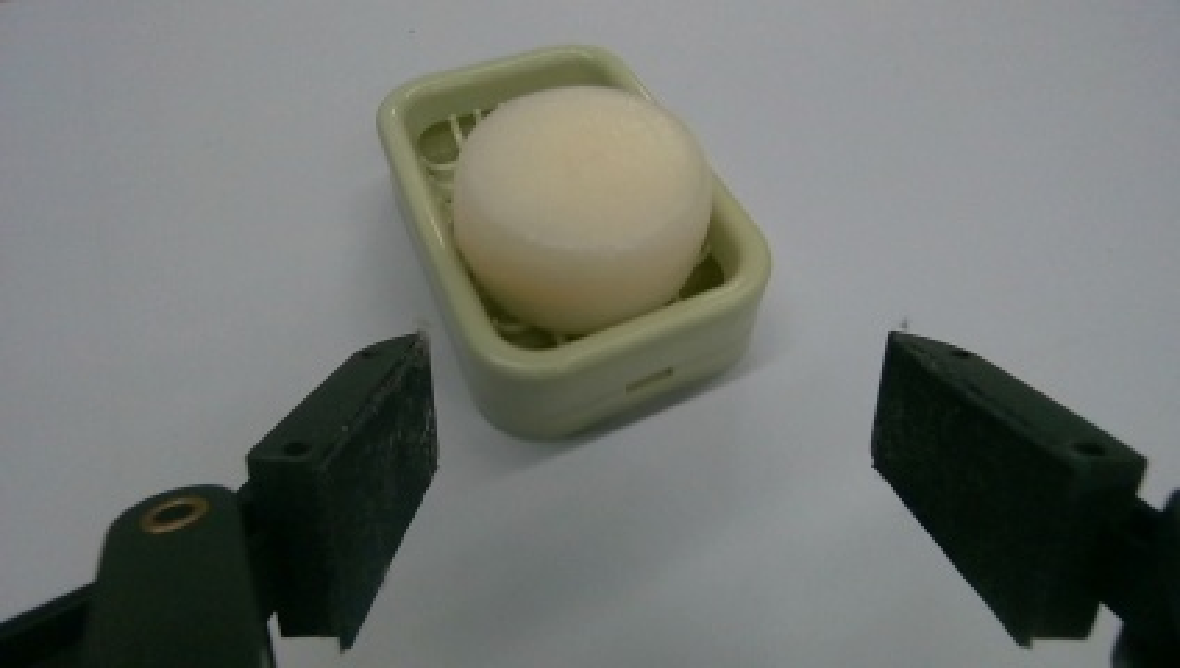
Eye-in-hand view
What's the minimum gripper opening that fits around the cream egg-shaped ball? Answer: Approximately 65 mm
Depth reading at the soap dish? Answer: Approximately 144 mm
